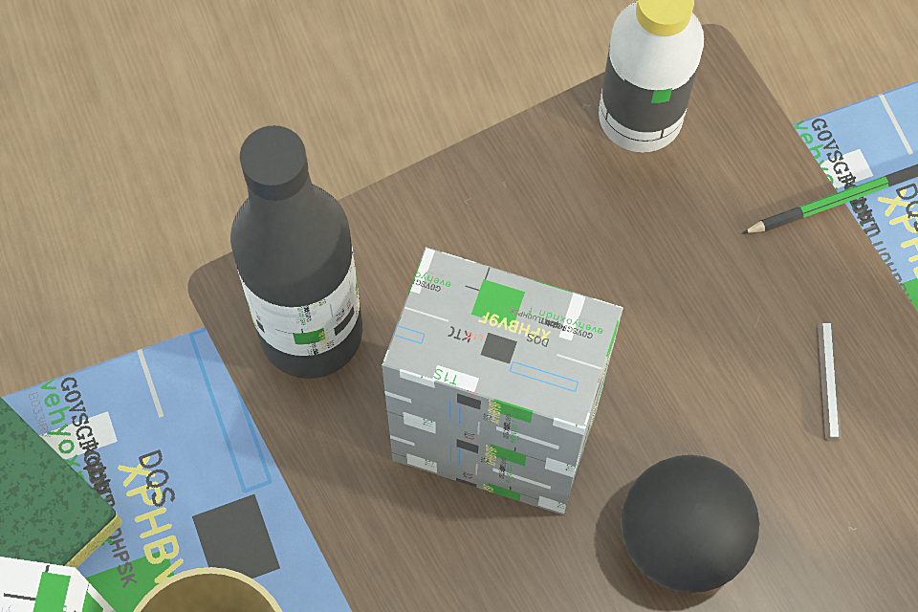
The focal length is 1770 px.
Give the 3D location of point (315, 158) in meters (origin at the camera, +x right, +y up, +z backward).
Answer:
(-0.168, 0.173, -2.074)

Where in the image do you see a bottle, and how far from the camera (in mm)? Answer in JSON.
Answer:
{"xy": [650, 73], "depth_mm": 971}

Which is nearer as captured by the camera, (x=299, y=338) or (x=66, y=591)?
(x=66, y=591)

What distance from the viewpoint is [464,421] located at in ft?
2.875

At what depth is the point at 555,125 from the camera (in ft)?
3.497

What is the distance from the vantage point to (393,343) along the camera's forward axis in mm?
839

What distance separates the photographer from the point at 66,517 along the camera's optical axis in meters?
0.954

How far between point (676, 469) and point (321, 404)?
0.209m

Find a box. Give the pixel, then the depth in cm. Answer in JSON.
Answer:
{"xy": [496, 379], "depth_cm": 83.3}

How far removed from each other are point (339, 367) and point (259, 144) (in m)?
0.232

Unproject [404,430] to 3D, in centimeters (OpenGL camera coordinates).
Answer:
(-2.8, -6.5, -92.7)

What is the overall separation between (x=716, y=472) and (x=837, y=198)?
0.692 feet

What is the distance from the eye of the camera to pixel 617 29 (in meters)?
0.978

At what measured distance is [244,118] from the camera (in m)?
2.092

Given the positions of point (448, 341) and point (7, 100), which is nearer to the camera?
point (448, 341)

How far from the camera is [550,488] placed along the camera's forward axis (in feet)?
3.077

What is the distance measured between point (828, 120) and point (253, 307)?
0.376m

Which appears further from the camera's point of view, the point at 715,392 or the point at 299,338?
the point at 715,392

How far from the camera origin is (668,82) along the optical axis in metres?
0.979
